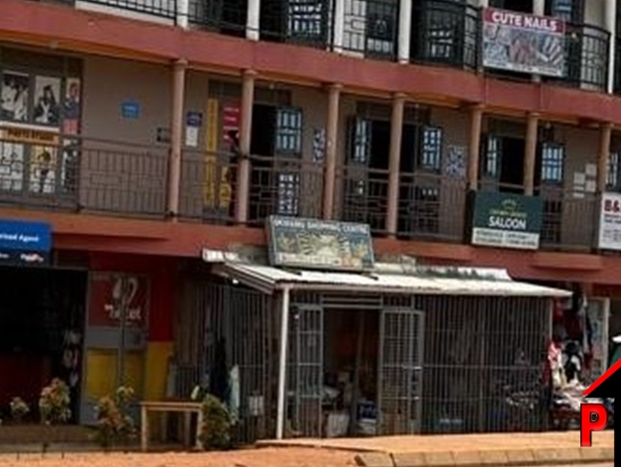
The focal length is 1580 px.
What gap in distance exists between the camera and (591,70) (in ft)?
94.1

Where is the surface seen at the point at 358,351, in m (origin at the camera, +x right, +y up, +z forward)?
(0.75, -1.88, 25.64)

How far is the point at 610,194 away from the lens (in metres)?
28.3

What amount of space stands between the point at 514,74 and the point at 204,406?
9072mm

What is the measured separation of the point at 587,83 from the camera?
28.6 meters

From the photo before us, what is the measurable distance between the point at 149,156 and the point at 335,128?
3.02m

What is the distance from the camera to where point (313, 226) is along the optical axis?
2371 cm

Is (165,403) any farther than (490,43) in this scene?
No

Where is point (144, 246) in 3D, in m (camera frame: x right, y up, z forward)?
(-2.29, -0.18, 21.75)

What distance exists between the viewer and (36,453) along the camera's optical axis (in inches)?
788

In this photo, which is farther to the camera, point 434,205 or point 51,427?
point 434,205

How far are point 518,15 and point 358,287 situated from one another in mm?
6751

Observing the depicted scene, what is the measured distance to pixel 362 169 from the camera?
24961mm

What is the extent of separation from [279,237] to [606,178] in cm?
832

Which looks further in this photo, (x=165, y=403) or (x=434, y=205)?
(x=434, y=205)

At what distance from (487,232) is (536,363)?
2593mm

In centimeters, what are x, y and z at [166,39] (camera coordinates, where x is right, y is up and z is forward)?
(-200, 271, 2202)

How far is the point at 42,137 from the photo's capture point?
21.6 m

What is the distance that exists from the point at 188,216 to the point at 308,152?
3438 millimetres

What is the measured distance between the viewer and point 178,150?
22.1 meters

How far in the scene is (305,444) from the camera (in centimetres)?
2080
